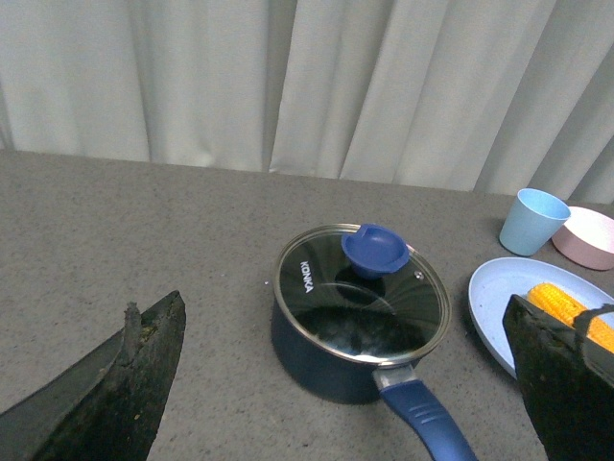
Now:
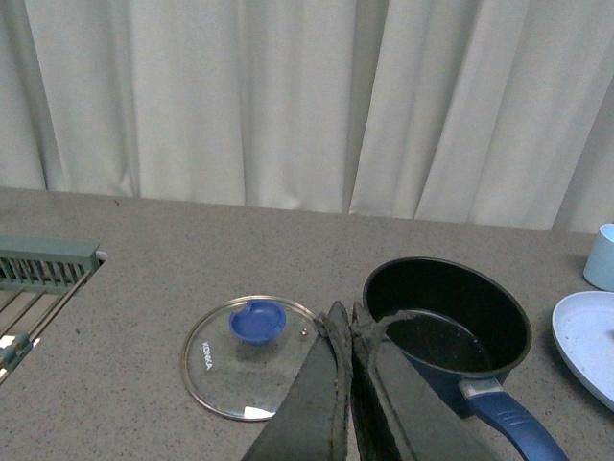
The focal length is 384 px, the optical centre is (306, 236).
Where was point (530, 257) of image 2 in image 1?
[451, 221]
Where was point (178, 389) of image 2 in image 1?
hidden
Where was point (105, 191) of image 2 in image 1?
out of view
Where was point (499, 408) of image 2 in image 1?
[411, 402]
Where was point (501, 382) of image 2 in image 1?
[415, 367]
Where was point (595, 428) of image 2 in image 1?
[499, 397]
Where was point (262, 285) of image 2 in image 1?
[164, 259]
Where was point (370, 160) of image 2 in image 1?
[292, 113]
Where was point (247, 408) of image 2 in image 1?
hidden
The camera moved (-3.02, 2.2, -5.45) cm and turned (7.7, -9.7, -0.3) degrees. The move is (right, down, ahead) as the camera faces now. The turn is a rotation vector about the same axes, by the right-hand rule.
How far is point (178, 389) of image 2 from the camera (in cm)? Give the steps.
Same point in image 1: hidden, so can't triangulate
Depth by eye ≈ 38.3 cm
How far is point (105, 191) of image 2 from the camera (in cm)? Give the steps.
Same point in image 1: out of view, so can't triangulate
Depth by eye ≈ 73.1 cm
